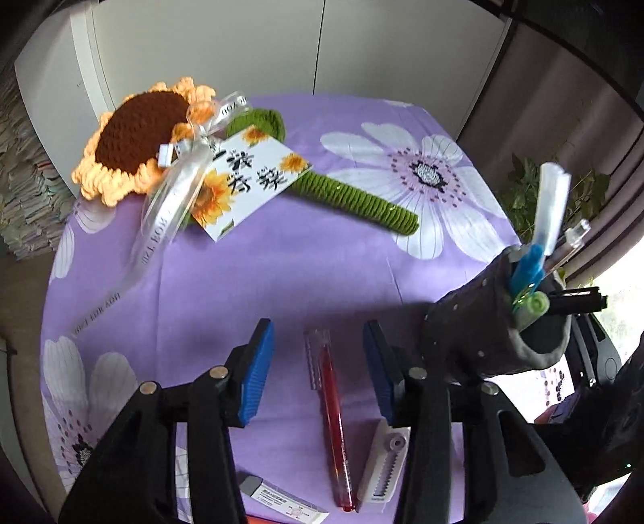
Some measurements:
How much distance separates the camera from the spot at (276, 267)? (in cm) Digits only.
19.2
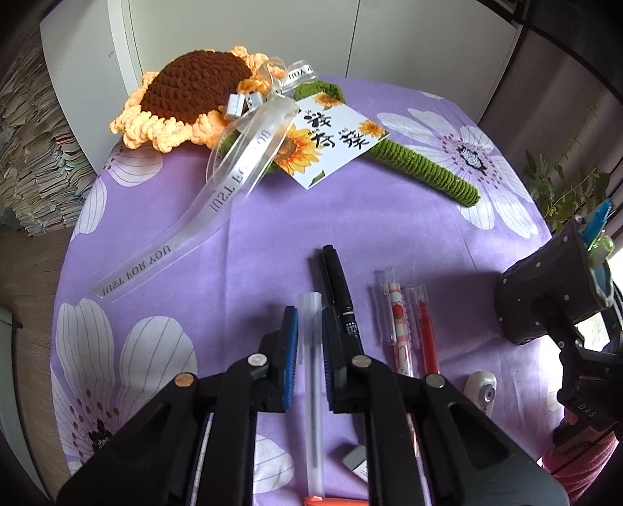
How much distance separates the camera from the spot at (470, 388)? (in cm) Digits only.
11.5
